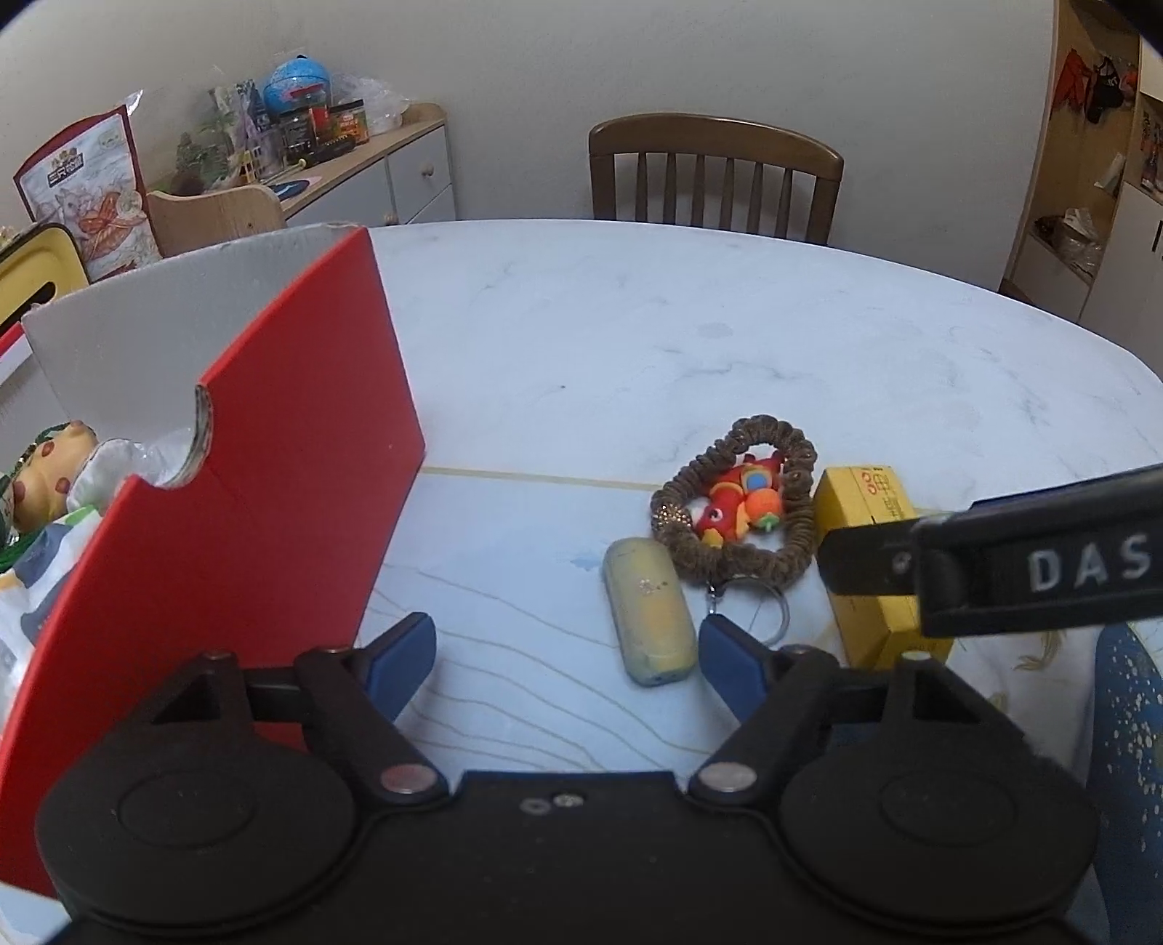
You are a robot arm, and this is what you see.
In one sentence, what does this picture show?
It shows a gripper's view of a white table holding a red box and a small group of objects, with a wooden chair against the far wall.

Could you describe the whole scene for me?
A black gripper with blue-tipped fingers is over a white marble-patterned table, where a pale yellow rounded object, a brown hair tie, a colourful charm with a metal ring and a yellow box sit close together. On the left is an open red box with a few items inside. Behind the table are a wooden chair, a cabinet with clutter on top and a plain pale wall.

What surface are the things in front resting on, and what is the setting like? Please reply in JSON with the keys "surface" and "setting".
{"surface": "white marble-patterned table", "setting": "indoor room in a home"}

how wide would u say the yellow oblong case seen at [648, 608] is
[meters]
0.023 m

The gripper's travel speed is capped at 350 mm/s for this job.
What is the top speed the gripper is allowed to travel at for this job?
The gripper's speed is capped at 350 mm/s.

If you measured from the camera, would the yellow oblong case seen at [648, 608] or the worktop seen at [655, 328] be closer?
the yellow oblong case

